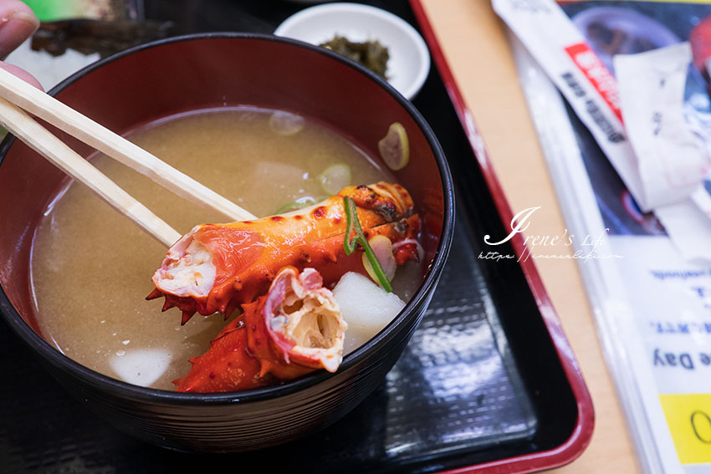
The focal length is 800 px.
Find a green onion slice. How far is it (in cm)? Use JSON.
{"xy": [362, 241], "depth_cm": 21.1}
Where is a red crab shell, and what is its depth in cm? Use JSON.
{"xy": [276, 247], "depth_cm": 20.8}
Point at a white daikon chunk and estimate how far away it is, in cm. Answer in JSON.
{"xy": [364, 308], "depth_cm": 20.7}
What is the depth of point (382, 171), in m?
0.268
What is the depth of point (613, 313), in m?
0.279
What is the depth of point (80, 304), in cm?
23.3
